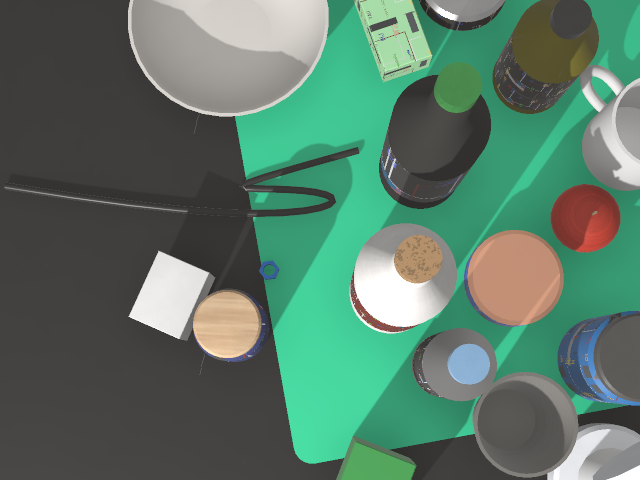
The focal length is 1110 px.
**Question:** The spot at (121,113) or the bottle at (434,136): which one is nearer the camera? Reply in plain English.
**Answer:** Comparing the spot at (121,113) with the bottle at (434,136), the nearer to the camera is the bottle at (434,136).

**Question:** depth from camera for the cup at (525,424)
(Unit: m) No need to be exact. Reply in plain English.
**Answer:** The distance between the lens and the cup at (525,424) is 0.99 meters.

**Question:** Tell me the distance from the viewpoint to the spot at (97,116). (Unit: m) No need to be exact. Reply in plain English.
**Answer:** The spot at (97,116) lies at roughly 1.03 meters from the camera.

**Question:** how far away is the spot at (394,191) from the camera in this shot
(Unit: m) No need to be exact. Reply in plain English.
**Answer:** The photo places the spot at (394,191) at a depth of 0.98 meters.

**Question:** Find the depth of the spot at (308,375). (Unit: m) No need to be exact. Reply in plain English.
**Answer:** From the lens, the spot at (308,375) is about 1.00 meters away.

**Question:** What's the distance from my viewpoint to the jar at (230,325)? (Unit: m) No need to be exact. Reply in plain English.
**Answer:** The jar at (230,325) is at a depth of 0.91 meters.

